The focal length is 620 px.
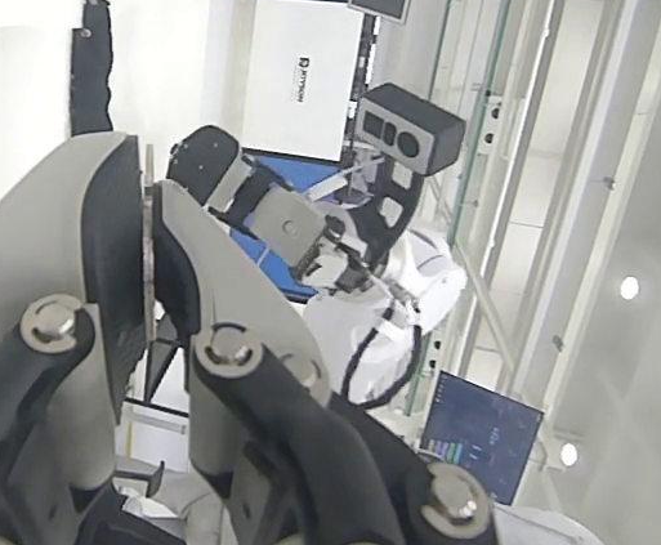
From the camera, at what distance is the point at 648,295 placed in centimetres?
549.8

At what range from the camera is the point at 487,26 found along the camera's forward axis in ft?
18.330

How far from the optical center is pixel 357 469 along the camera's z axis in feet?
0.260

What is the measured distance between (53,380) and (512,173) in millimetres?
6246

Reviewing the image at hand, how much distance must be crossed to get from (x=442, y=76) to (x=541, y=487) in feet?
11.909

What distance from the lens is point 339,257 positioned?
441 millimetres

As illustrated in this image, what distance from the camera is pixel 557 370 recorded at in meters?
6.034

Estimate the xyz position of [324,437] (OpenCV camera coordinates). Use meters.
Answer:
(-0.001, 0.020, 0.082)

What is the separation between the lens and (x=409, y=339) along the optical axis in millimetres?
541

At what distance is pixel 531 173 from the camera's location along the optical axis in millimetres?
6005

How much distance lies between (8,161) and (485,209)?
613.2 centimetres

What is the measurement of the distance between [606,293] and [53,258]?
242.79 inches

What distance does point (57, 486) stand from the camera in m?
0.090

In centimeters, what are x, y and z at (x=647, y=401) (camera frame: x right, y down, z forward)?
(230.5, 92.7, 553.3)

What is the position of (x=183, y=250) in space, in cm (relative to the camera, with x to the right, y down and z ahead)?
(-2.6, -0.3, 11.1)

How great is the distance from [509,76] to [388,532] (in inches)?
239.86

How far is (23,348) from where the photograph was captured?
8.2cm

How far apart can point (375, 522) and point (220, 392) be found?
0.080 ft
